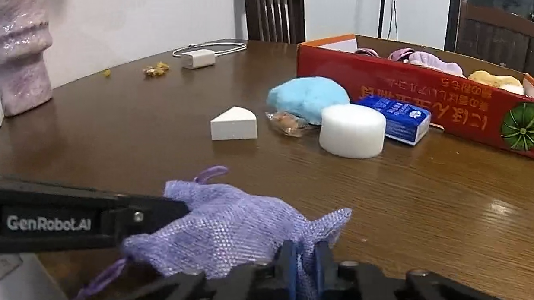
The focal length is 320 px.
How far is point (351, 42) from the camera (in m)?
0.527
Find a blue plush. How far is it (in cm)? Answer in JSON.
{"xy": [307, 97], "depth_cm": 32.4}
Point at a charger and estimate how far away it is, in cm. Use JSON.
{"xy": [198, 58], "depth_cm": 54.5}
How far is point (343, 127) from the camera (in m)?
0.272
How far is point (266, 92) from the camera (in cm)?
43.0
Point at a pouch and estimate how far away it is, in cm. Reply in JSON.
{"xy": [226, 229], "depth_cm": 13.0}
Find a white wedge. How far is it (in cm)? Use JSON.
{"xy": [234, 123], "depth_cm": 29.0}
